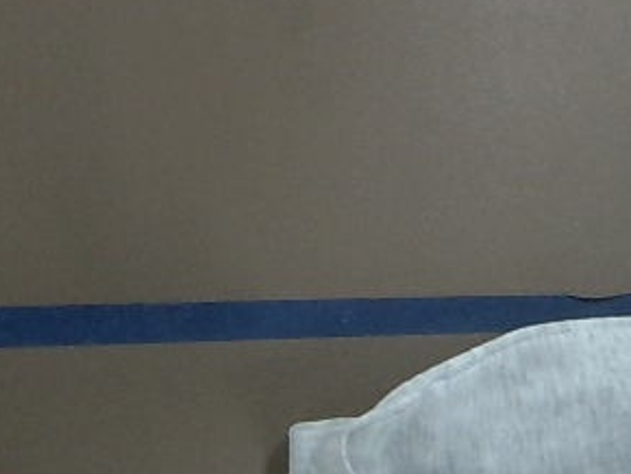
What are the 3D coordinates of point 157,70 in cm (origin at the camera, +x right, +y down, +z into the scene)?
(-4.2, -4.5, 27.5)

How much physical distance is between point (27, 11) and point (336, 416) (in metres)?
0.135

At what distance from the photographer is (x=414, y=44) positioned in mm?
288

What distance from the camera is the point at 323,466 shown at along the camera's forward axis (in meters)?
0.255

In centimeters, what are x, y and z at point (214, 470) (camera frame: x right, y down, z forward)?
(-2.4, 5.6, 25.4)

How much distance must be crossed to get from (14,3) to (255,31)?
0.064 meters

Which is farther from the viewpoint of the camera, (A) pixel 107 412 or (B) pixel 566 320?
(B) pixel 566 320

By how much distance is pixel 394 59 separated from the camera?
0.937 ft

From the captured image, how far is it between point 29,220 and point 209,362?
0.058 m

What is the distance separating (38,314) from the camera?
0.255 m

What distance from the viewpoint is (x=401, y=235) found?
0.274m

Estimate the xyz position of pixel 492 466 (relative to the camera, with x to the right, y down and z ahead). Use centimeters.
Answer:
(4.5, 5.8, 26.1)

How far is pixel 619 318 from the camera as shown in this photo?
0.274 m

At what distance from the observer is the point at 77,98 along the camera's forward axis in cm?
27.1

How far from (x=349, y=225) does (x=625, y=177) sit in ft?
0.275

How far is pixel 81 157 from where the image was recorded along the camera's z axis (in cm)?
26.7

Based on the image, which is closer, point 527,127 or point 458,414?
point 458,414

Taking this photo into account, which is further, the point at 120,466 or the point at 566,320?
the point at 566,320

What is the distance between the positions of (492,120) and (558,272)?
4.7 cm

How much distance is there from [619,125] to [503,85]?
3.7cm

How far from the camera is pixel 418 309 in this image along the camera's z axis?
0.269m
